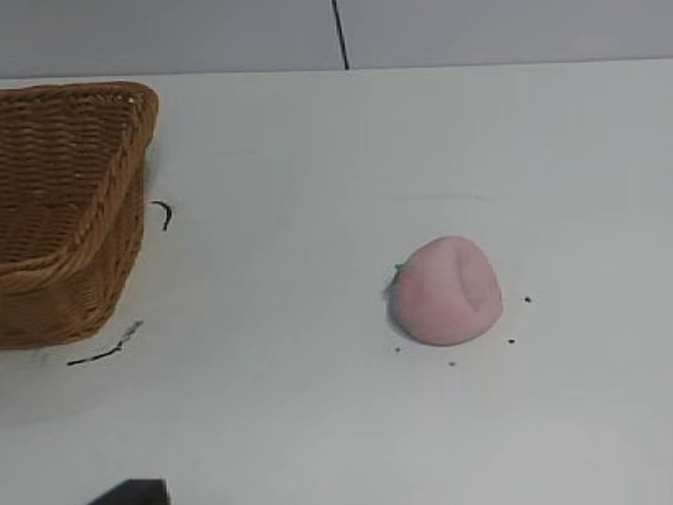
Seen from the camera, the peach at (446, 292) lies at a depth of 18.5 inches.
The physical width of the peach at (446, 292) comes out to 2.7 inches.
